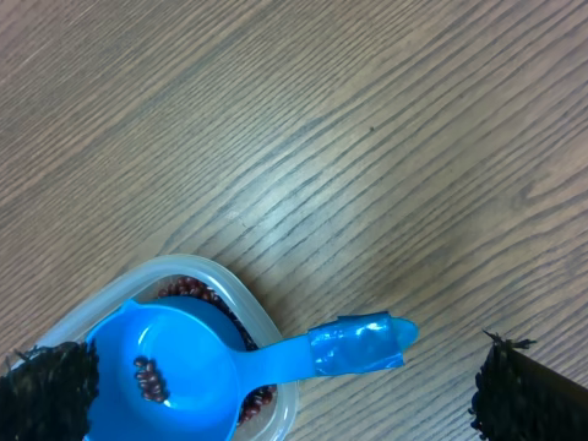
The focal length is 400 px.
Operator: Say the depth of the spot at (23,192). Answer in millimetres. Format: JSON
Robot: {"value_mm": 290}
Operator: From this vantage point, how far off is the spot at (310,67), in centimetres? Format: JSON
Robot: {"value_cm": 26.9}
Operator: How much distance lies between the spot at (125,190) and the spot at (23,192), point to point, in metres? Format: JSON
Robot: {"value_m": 0.080}
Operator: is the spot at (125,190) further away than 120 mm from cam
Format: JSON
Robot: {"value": true}
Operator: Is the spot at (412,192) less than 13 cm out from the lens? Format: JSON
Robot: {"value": false}
